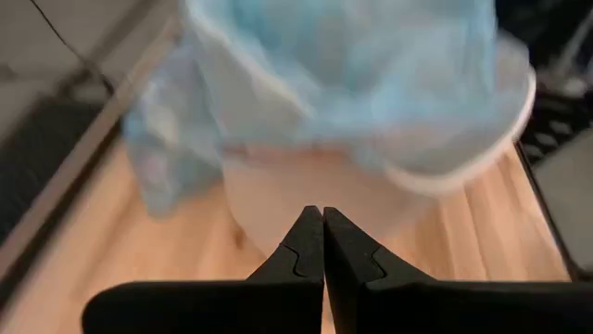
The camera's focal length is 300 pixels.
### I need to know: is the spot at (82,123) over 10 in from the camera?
yes

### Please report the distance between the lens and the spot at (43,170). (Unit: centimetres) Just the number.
68

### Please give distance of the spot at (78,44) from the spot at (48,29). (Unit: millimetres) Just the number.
245

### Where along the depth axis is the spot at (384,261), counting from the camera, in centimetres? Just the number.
7

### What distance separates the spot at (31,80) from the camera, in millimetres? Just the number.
1610

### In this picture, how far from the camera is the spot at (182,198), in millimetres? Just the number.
424

